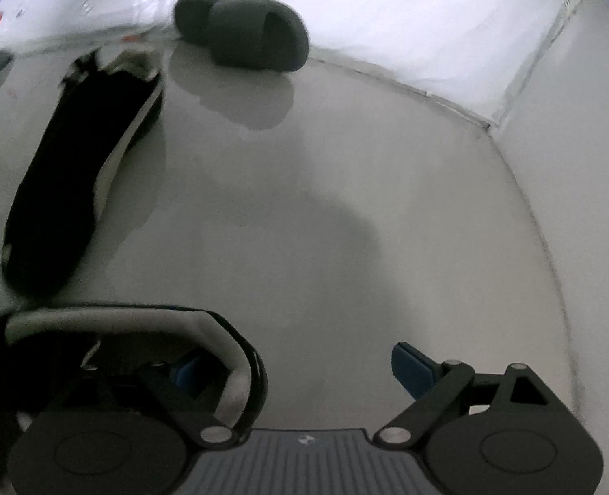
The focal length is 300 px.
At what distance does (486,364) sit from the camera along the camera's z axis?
24.4cm

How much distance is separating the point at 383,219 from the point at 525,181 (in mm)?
364

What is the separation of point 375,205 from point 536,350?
0.886ft

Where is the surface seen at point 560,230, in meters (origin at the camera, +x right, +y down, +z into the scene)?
(0.399, -0.038, 0.348)

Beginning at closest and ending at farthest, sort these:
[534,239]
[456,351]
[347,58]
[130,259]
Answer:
[130,259], [456,351], [534,239], [347,58]

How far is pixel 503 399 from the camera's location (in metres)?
0.06

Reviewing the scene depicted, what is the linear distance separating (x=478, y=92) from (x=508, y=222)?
0.942 feet

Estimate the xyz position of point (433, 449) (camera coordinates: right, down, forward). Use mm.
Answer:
(26, 40, 46)

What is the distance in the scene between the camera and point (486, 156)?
1.605 feet

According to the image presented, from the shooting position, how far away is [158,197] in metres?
0.24

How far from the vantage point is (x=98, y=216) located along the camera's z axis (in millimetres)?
199

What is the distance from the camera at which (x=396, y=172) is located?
353 mm

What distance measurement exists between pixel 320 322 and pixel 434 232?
0.589 feet

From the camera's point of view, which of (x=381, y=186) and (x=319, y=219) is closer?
(x=319, y=219)

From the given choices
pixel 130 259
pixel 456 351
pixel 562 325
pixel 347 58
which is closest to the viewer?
pixel 130 259

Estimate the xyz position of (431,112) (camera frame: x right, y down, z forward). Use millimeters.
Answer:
(242, -267, 508)

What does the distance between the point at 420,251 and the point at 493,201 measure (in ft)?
0.74

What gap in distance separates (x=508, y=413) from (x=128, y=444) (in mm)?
86

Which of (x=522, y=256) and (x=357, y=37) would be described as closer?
(x=522, y=256)

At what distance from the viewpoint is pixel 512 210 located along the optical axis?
0.42 m

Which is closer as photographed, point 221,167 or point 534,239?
point 221,167

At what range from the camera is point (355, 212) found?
29.3 cm

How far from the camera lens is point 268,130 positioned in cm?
32.5
